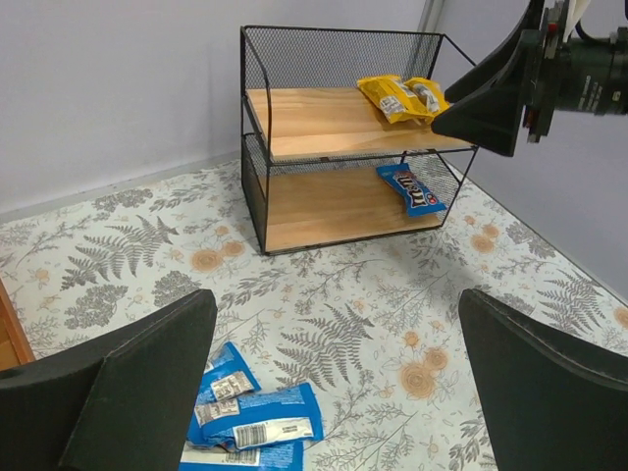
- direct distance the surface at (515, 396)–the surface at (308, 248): 0.521 m
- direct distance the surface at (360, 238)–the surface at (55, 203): 0.438 m
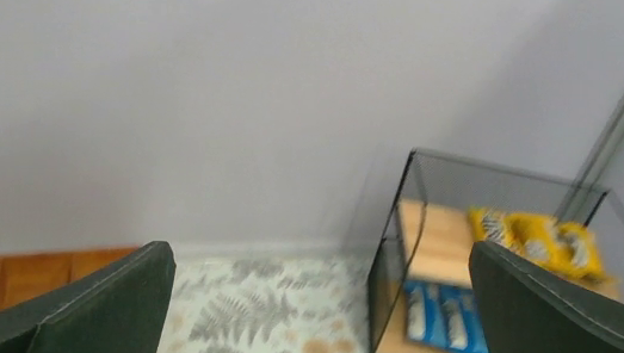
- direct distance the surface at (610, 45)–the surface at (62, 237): 0.880 m
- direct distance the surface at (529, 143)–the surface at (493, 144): 0.072 m
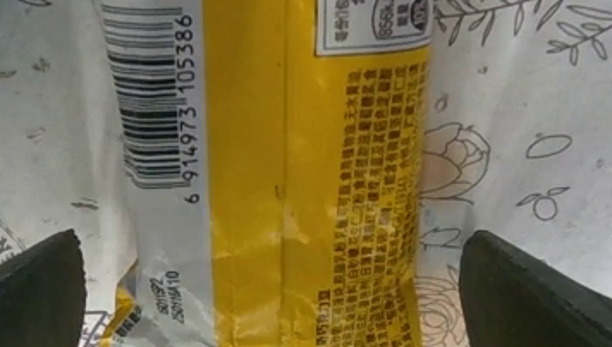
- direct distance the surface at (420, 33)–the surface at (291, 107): 0.023 m
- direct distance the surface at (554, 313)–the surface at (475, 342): 0.042 m
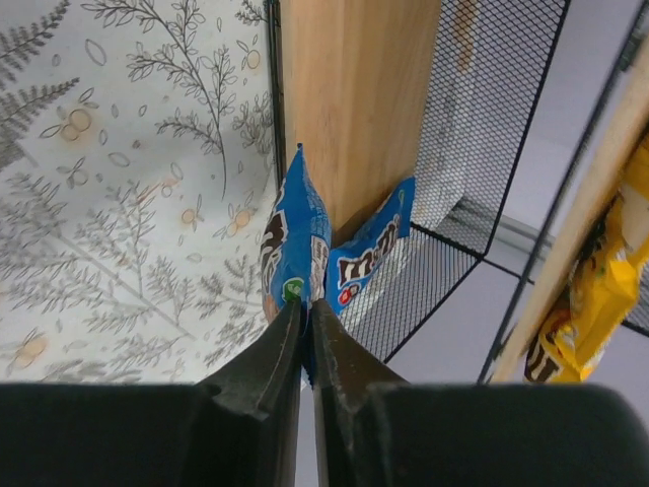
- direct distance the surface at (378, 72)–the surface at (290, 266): 0.188 m
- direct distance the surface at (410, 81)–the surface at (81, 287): 0.257 m
